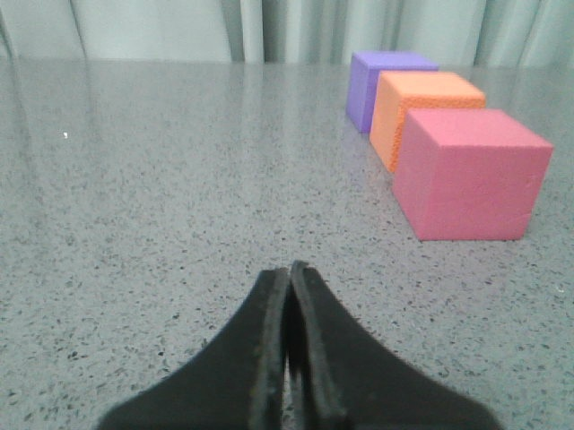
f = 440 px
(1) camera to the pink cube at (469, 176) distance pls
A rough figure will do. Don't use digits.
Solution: twenty-three centimetres
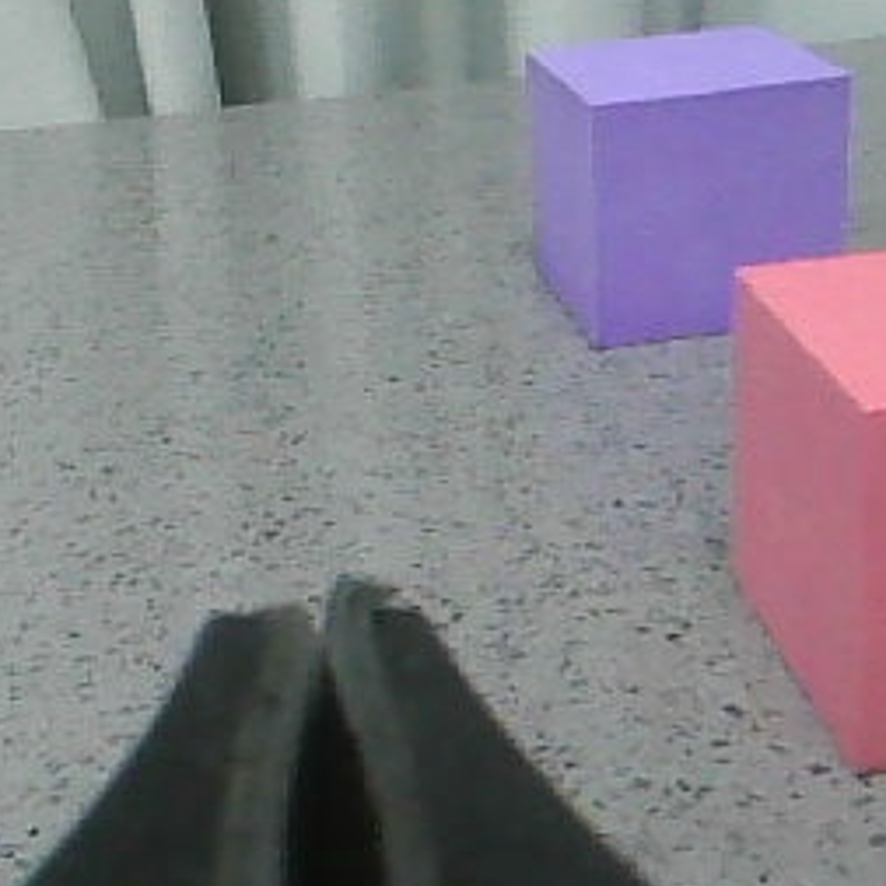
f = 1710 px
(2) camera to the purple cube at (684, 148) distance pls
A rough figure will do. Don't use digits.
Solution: thirty-nine centimetres
